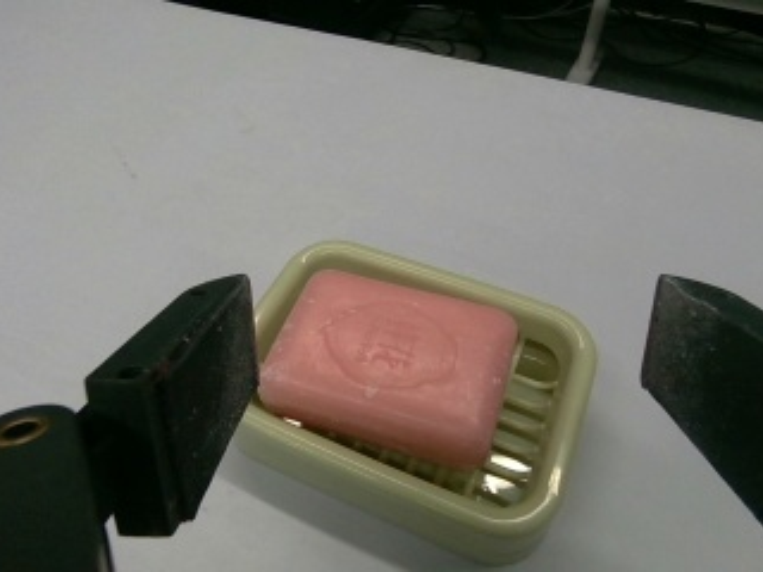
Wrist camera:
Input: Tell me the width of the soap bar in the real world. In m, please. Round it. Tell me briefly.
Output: roughly 0.05 meters
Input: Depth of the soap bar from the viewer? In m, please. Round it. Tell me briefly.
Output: 0.16 meters from the camera.
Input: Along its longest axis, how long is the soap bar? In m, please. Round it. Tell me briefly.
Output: Best guess, 0.07 meters.
